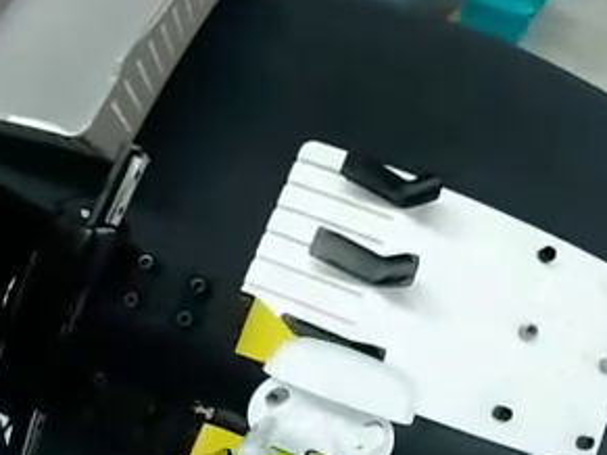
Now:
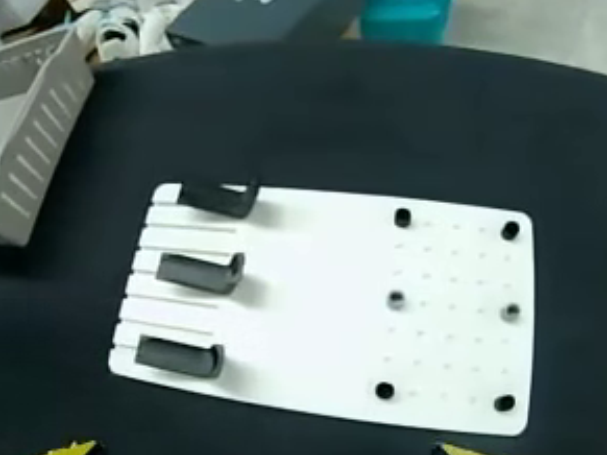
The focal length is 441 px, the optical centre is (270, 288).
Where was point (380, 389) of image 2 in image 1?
[500, 411]
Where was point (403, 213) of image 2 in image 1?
[549, 251]
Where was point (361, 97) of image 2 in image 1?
[521, 113]
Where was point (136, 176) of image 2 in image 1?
[270, 120]
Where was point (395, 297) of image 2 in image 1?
[529, 329]
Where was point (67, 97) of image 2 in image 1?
[197, 4]
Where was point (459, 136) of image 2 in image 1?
[598, 186]
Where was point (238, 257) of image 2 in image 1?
[411, 257]
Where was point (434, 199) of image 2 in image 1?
[572, 243]
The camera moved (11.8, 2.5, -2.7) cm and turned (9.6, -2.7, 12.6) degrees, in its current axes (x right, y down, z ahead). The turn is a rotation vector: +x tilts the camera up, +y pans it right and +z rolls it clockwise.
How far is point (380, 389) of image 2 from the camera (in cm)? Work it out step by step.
In image 1: (500, 411)
Lens distortion: too large to triangulate
Depth by eye ≈ 26.6 cm
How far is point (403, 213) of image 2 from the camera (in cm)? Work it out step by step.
In image 1: (549, 251)
Lens distortion: too large to triangulate
Depth by eye ≈ 29.4 cm
